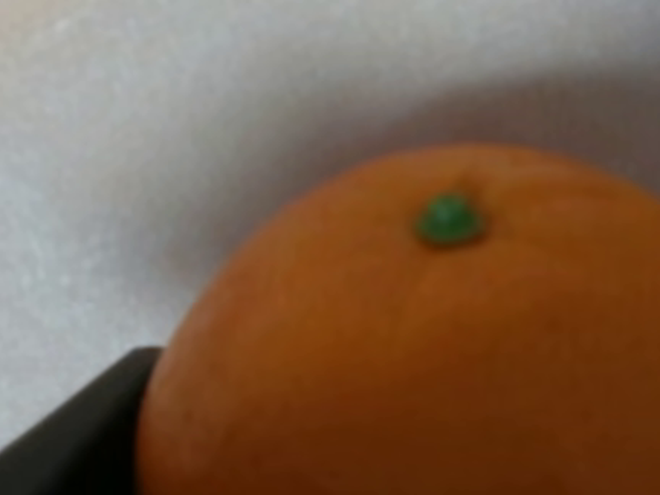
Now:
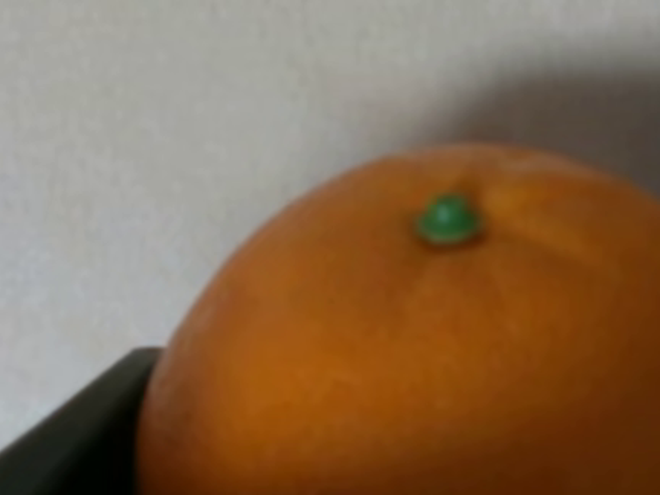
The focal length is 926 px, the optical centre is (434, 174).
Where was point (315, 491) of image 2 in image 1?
moved
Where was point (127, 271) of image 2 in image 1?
out of view
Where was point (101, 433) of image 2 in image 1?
on the gripper
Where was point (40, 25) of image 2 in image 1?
out of view
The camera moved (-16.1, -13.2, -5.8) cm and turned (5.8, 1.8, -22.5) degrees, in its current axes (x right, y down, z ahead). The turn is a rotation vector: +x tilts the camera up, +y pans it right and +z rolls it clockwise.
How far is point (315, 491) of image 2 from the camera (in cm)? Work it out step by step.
Match in image 1: it moved, so can't triangulate
Depth ≈ 7.7 cm
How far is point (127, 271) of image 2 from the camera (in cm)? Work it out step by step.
Match in image 1: out of view, so can't triangulate
Depth ≈ 16.0 cm
